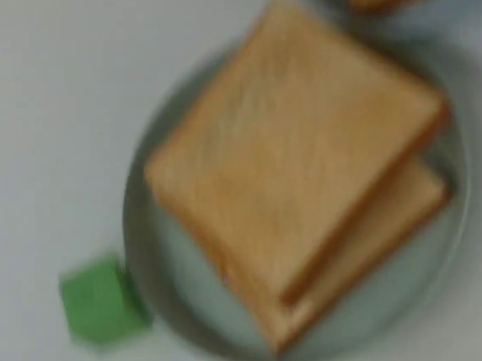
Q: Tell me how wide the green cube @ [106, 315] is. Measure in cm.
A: 3.9 cm.
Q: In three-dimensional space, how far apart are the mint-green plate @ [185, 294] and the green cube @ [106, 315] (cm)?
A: 4.9 cm.
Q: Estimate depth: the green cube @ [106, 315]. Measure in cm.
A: 40.3 cm.
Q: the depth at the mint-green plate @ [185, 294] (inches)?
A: 16.8 in.
